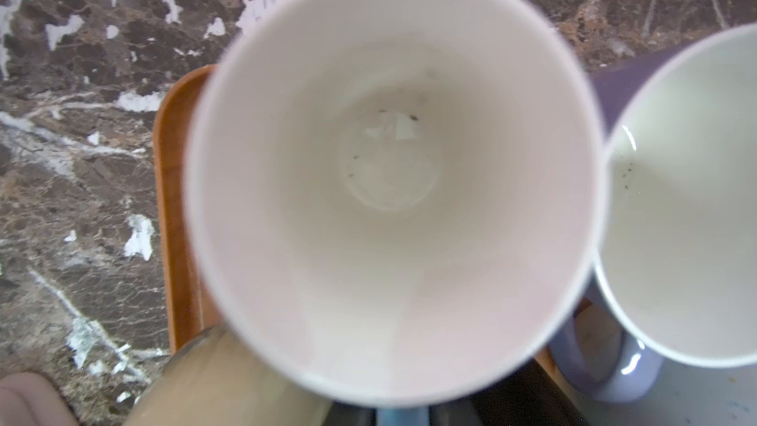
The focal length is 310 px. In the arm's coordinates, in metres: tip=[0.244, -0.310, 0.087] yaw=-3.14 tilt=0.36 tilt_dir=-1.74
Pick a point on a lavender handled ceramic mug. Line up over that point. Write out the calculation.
Lavender handled ceramic mug: pixel (721, 274)
Spot straight below the gripper: (386, 257)
Offset right in the picture ≈ 0.112 m
Offset up in the picture ≈ 0.018 m (measured parallel to the ground, though from here the point appears below the landing spot)
Picture right, in the arm's axes = (cos(yaw), sin(yaw)) = (cos(-3.14), sin(-3.14)) = (-1.000, -0.002)
Picture up, in the arm's axes = (-sin(yaw), cos(yaw)) = (0.002, -1.000)
Move = offset right · picture right + offset up · picture up = 0.112 · (-1.000, -0.002) + 0.018 · (0.002, -1.000) = (-0.112, -0.018) m
Target = tip + move = (0.244, -0.310) + (-0.112, -0.018) = (0.132, -0.328) m
Length of the move = √((-0.112)² + (-0.018)²) = 0.113 m
Lined up already (within 0.02 m)? 0.113 ≥ 0.02, so no
